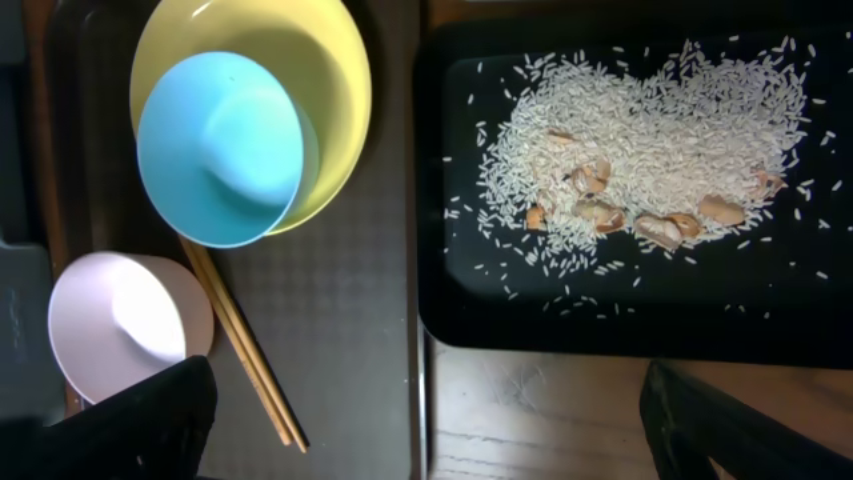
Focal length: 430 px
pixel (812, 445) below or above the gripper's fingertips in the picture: Below.
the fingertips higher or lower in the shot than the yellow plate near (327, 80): Lower.
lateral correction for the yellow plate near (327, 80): Left.
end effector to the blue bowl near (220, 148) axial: 233 mm.
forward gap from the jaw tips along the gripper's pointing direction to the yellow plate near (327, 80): 237 mm.
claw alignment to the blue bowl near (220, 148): 146 mm to the left / 2 mm up.
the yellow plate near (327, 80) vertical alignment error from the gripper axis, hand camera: 47 mm up.
